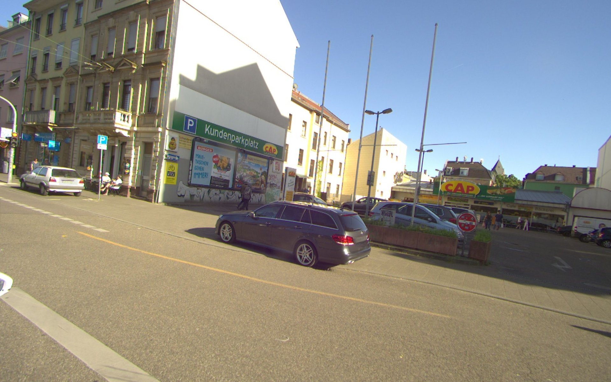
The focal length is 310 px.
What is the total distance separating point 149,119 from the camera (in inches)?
725

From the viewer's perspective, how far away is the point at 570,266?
12.5 meters

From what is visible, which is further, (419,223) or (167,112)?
(167,112)

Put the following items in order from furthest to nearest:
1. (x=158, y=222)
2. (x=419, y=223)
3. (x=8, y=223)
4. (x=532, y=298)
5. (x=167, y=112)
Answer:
1. (x=167, y=112)
2. (x=419, y=223)
3. (x=158, y=222)
4. (x=8, y=223)
5. (x=532, y=298)

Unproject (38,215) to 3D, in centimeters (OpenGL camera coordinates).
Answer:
(-860, -48, -1007)

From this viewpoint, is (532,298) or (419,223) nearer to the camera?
(532,298)

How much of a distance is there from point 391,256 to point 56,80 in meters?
28.5

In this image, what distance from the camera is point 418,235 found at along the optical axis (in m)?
10.8

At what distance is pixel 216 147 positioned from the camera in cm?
2084

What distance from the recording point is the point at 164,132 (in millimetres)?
17708

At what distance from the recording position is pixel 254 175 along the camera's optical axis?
24.4 m

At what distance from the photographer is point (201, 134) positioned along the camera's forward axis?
19.7 metres

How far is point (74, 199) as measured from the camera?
15930mm

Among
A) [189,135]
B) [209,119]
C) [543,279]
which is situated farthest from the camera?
[209,119]

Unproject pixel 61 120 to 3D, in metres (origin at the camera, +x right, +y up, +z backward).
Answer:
(-18.75, 5.80, -23.99)

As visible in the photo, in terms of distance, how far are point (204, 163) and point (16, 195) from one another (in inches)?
359

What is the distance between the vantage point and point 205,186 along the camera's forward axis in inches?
800

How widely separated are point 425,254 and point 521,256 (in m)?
6.36

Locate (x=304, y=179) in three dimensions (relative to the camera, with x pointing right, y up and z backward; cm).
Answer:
(-29, 256, -4079)

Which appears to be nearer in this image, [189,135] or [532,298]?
[532,298]

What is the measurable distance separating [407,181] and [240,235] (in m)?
58.0

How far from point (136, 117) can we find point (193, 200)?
18.8 ft

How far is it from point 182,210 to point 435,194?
4339cm
